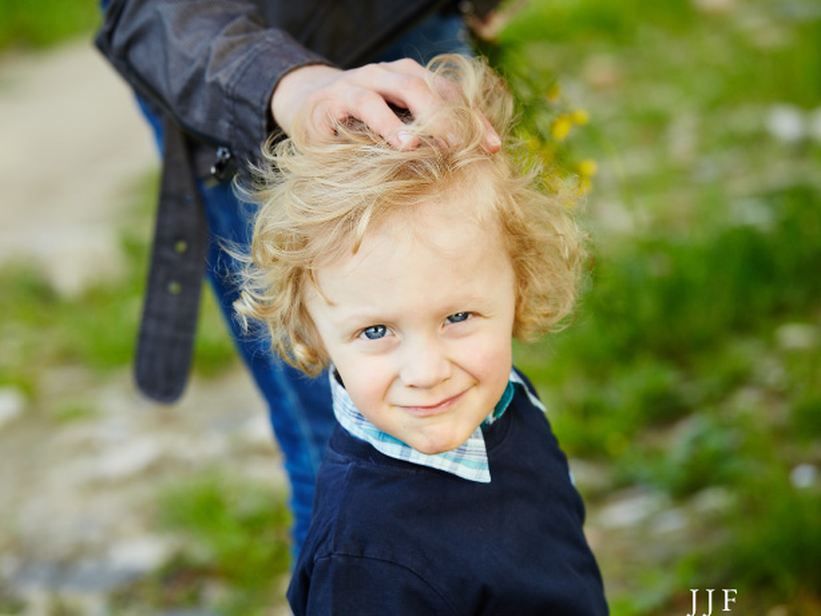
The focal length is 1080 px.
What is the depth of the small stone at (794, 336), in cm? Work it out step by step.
Edges: (776, 336), (818, 336)
Physical size ≈ 11.0 cm
Size in pixels = 818 - 776 = 42 px
Distance = focal length · physical size / size in pixels = 1080 · 11.0 / 42 = 282.9 cm
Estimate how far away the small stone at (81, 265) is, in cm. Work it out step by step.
Edges: (39, 257), (123, 257)
Physical size ≈ 34.6 cm
Size in pixels = 123 - 39 = 84 px
Distance = focal length · physical size / size in pixels = 1080 · 34.6 / 84 = 444.9 cm
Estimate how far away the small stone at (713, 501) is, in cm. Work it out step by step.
Edges: (691, 504), (734, 497)
Physical size ≈ 9.6 cm
Size in pixels = √((734 - 691)² + (504 - 497)²) = 44 px
Distance = focal length · physical size / size in pixels = 1080 · 9.6 / 44 = 235.6 cm
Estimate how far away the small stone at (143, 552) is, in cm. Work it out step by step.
Edges: (107, 560), (172, 545)
Physical size ≈ 16.7 cm
Size in pixels = √((172 - 107)² + (560 - 545)²) = 67 px
Distance = focal length · physical size / size in pixels = 1080 · 16.7 / 67 = 269.2 cm
